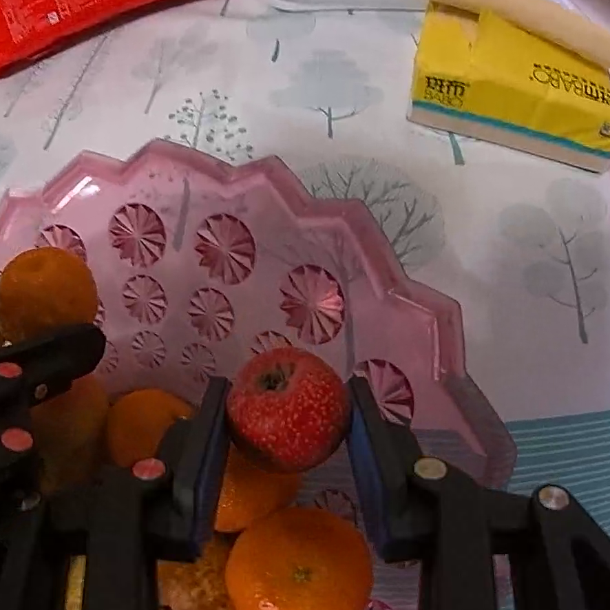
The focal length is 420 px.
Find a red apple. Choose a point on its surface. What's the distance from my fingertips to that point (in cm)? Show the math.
Where the fingertips would meet: at (290, 394), depth ≈ 12.9 cm
Red apple: at (287, 406), depth ≈ 9.5 cm
Forward = object depth − fingertip depth = 9.5 − 12.9 = -3.4 cm
Right of the fingertips ≈ -0.1 cm
Down from the fingertips ≈ -0.7 cm
Total distance = √(forward² + right² + down²) = √((-3.4)² + (-0.1)² + (-0.7)²) = 3.5 cm
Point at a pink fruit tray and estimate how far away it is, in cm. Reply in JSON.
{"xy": [215, 263], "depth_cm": 17.2}
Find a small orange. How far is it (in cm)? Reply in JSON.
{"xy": [299, 574], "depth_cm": 9.5}
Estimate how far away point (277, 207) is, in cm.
15.0
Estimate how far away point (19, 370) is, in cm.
9.3
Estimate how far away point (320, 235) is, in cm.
14.4
